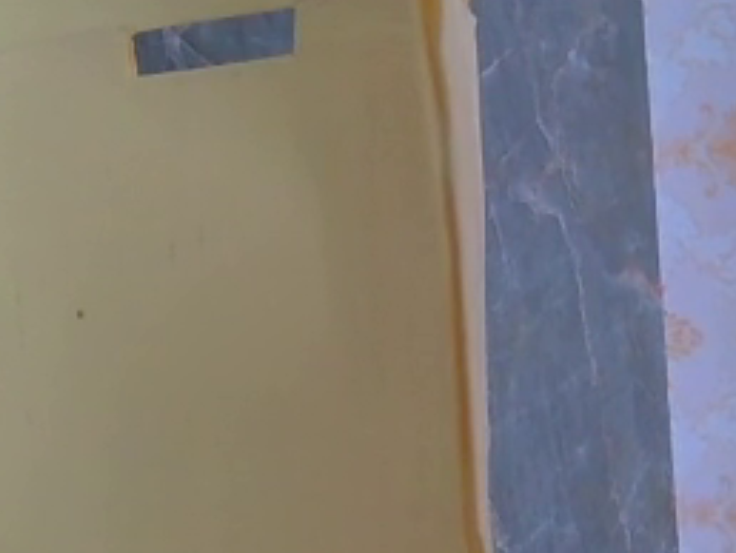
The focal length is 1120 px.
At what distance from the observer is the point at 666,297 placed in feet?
1.372

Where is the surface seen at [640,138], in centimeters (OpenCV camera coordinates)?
(9.4, -4.7, 38.2)

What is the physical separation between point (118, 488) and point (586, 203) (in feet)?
0.726

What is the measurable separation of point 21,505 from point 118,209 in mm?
44

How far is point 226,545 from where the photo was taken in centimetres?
16.0

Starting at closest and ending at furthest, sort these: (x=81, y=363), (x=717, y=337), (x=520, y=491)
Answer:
(x=81, y=363), (x=520, y=491), (x=717, y=337)

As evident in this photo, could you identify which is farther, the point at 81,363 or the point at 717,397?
the point at 717,397

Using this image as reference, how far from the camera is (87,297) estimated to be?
0.527 ft

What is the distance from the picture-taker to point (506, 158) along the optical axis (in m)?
0.311

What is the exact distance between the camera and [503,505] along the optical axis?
0.308 metres

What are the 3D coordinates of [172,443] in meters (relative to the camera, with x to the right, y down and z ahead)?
(-0.027, 0.024, 0.160)

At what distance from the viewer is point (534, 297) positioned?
0.323 metres

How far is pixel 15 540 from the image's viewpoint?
15.9 cm

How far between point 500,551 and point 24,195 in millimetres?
190

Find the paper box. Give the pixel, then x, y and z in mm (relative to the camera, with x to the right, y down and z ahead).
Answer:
(87, 525), at (-39, 35, 159)

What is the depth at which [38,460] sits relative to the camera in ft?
0.523

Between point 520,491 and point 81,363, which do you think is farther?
point 520,491

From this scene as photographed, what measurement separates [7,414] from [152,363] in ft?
0.068
